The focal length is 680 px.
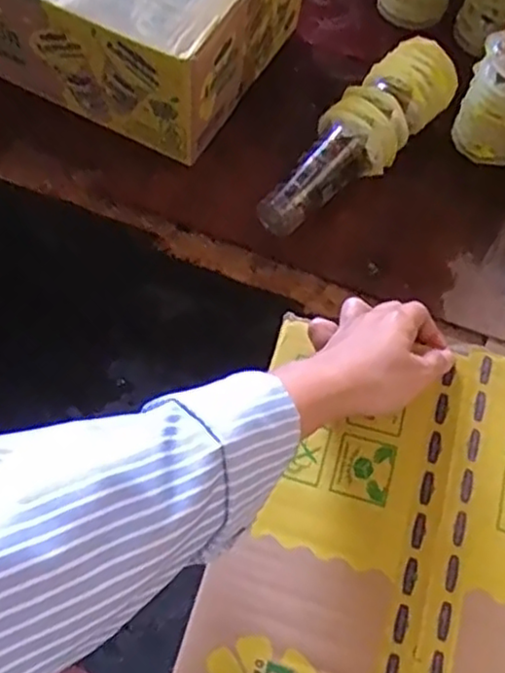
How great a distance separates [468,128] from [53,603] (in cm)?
62.4

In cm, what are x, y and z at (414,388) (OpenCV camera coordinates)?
(9.0, 2.9, 38.6)

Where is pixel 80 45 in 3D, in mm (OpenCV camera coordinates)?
(-160, -270, 616)

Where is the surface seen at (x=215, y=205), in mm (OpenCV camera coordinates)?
(-41, -142, 731)

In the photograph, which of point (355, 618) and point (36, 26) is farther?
point (36, 26)

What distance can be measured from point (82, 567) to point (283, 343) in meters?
0.244

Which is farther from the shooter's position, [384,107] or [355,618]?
[384,107]

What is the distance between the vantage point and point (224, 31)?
0.595 meters

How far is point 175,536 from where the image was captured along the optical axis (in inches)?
10.71

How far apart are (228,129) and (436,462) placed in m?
0.442

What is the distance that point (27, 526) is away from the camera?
23.1 centimetres

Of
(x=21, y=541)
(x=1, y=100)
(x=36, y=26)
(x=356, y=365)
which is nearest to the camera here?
(x=21, y=541)

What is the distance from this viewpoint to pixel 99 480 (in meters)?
0.256

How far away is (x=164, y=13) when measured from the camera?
58.4 cm

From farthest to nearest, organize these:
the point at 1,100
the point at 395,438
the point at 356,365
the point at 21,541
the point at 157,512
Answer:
the point at 1,100, the point at 395,438, the point at 356,365, the point at 157,512, the point at 21,541

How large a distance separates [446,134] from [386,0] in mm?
200

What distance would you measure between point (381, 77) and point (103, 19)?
0.273 metres

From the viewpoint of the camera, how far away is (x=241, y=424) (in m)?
0.307

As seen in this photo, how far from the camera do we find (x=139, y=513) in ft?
0.857

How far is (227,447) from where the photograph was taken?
0.297 meters

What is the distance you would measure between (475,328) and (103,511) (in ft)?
1.500

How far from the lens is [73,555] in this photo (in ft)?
0.784

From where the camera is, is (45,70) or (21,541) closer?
(21,541)
